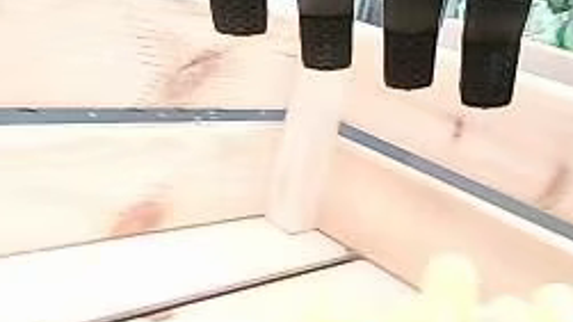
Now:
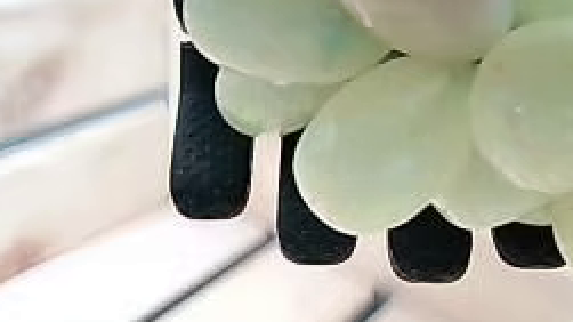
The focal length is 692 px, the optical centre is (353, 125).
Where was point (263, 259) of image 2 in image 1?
[346, 255]
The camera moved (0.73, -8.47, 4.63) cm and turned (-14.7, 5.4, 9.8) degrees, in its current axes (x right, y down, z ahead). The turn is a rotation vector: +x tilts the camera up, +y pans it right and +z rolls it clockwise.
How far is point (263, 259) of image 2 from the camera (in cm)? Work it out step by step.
Same point in image 1: (346, 255)
Lens distortion: small
Corrected for the turn = (346, 255) rotated by (14.7, -5.4, -9.8) degrees = (288, 82)
Disparity in y = 82 - 259 = -177 px
Pixels from centre = 82 - 125 = -43 px
Depth = (focal length × move down - pixels from centre × move ahead) / disparity = (692 × (-8.47) - (-43) × 4.63) / (-177) = (-5861.24 - (-199.09)) / (-177) = -5662.15 / (-177) = 32.0 cm
